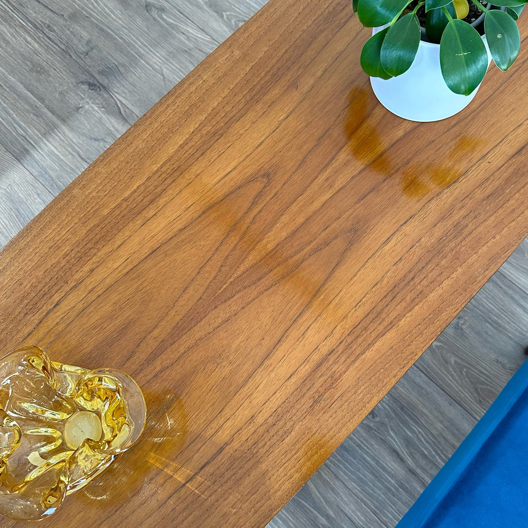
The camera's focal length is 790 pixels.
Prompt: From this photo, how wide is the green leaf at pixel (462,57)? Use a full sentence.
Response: Side to side, the width of the green leaf at pixel (462,57) is about 4.7 cm.

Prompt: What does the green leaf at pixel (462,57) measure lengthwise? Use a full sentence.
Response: The estimate for the length of the green leaf at pixel (462,57) is 7.3 cm.

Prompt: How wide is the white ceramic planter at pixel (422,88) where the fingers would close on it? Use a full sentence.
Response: The width of the white ceramic planter at pixel (422,88) is 11.9 cm.

